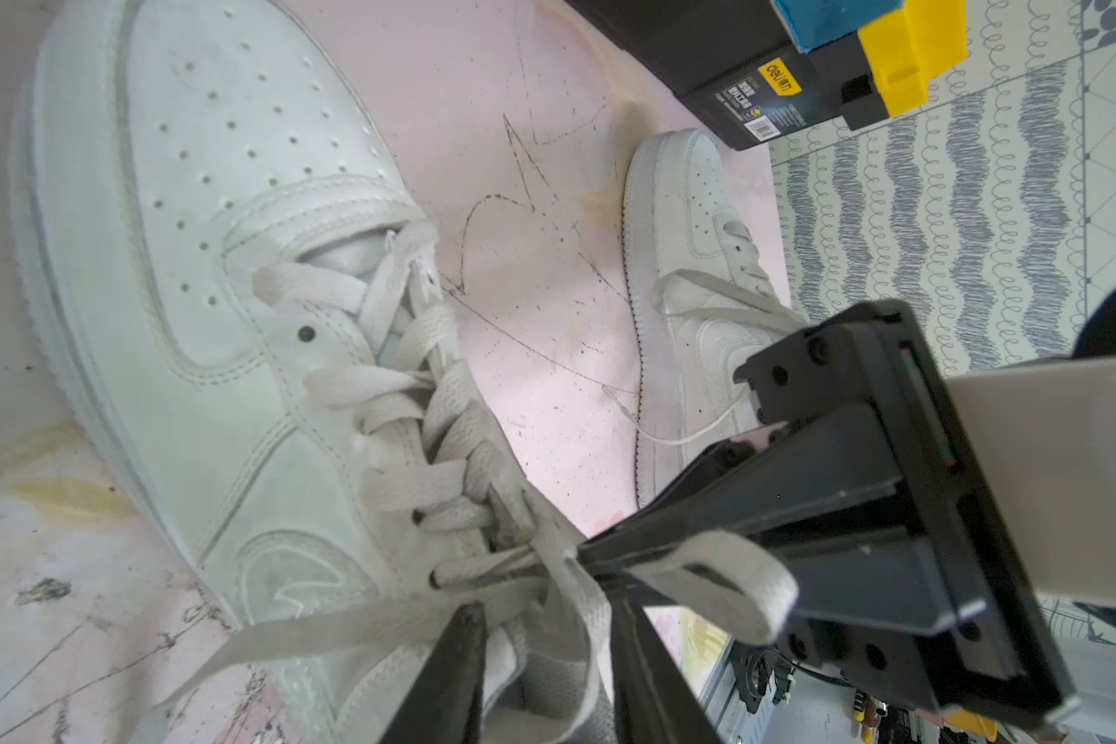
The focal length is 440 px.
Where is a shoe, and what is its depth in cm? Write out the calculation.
Pixel: (708, 311)
Opposite edges: (634, 319), (793, 311)
Size in pixels = sqrt((793 - 634)**2 + (319 - 311)**2) = 159 px
True size ~ 10.1 cm
Distance = focal length * true size / size in pixels = 440 * 10.1 / 159 = 27.9 cm
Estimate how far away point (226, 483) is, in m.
0.11
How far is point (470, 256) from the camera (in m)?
0.23
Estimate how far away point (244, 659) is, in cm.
10.5
